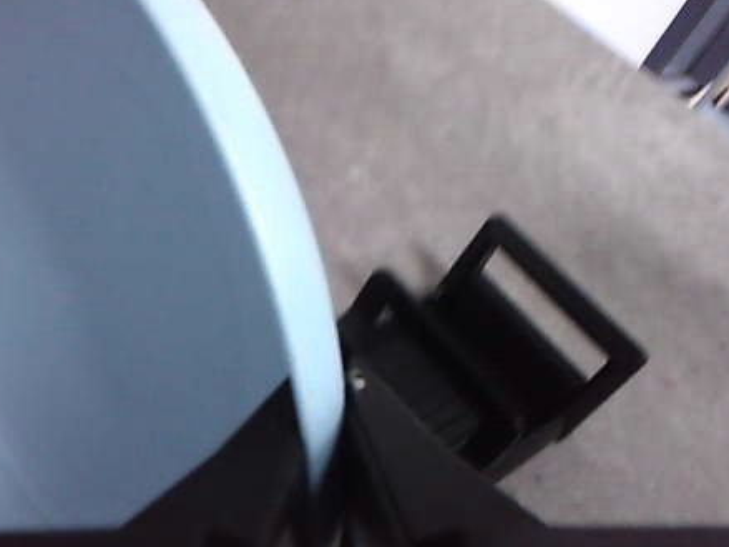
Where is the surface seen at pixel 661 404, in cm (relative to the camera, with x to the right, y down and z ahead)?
(20.1, 8.8, 52.8)

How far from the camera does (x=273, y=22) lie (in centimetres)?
70.5

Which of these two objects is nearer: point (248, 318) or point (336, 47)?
point (248, 318)

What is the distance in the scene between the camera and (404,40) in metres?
0.778

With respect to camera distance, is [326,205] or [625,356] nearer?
[625,356]

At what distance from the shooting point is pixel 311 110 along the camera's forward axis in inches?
24.40

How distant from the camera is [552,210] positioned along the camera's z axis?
2.137 ft

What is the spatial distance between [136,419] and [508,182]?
0.529 metres

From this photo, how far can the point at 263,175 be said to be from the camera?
10.0 centimetres

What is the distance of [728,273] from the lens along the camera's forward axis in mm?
687

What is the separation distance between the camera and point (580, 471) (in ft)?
1.495

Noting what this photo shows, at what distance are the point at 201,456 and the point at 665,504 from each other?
38.4cm

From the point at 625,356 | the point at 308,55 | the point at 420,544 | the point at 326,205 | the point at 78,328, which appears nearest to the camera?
the point at 420,544

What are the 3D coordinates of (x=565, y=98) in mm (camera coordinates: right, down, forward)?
(217, -189, 820)

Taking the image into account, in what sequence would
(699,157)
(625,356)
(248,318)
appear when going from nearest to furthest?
(248,318) < (625,356) < (699,157)

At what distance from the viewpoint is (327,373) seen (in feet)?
0.357

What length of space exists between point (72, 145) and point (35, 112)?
1.3 centimetres

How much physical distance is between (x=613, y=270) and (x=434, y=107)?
219 millimetres

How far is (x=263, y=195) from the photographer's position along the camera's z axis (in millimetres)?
99

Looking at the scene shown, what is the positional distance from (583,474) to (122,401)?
348 millimetres

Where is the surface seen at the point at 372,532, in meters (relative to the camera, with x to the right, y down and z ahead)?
(0.001, 0.032, 0.096)
